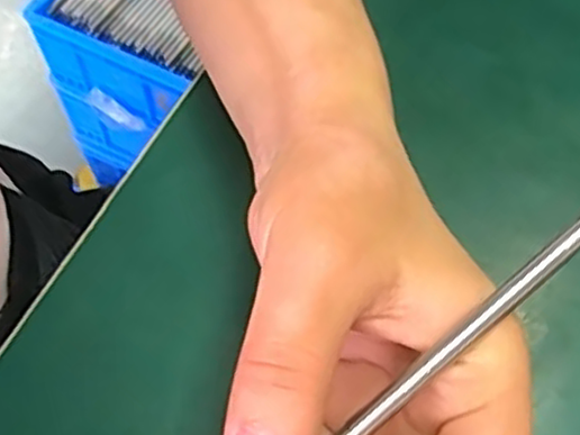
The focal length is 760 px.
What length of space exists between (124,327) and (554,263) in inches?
5.22

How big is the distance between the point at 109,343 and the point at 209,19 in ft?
0.360

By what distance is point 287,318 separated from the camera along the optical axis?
0.152 m

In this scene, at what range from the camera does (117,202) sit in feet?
0.853

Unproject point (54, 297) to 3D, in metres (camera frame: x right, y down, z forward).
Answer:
(-0.074, 0.026, 0.243)

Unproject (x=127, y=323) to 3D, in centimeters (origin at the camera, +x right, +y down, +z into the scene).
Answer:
(-5.0, 3.3, 23.9)

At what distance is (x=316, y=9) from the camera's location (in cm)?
22.6

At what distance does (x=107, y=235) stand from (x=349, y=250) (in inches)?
4.73

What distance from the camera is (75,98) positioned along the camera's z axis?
983 millimetres

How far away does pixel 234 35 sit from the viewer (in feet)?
0.800

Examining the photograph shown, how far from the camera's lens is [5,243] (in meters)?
0.371

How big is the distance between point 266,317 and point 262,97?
90mm

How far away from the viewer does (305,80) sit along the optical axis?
0.209m

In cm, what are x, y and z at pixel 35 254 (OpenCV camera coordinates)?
(-12.4, 1.9, 38.3)

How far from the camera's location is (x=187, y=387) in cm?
22.7

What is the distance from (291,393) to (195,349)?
91 mm

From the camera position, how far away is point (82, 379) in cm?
22.9

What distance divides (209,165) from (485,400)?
5.41 inches
